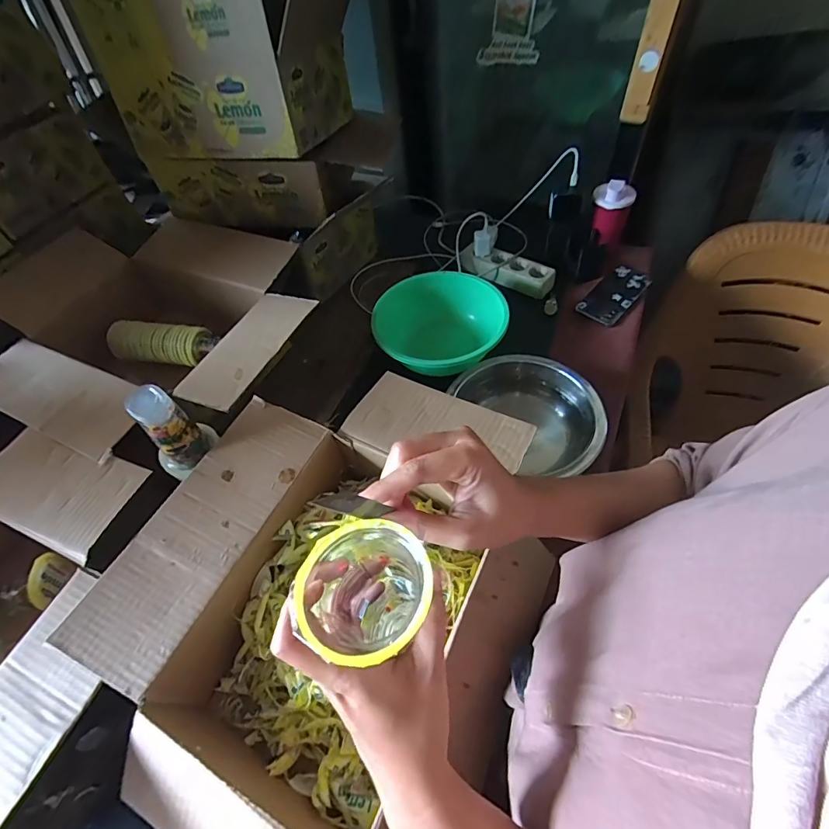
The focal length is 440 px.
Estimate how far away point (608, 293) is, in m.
0.84
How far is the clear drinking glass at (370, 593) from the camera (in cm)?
26.8
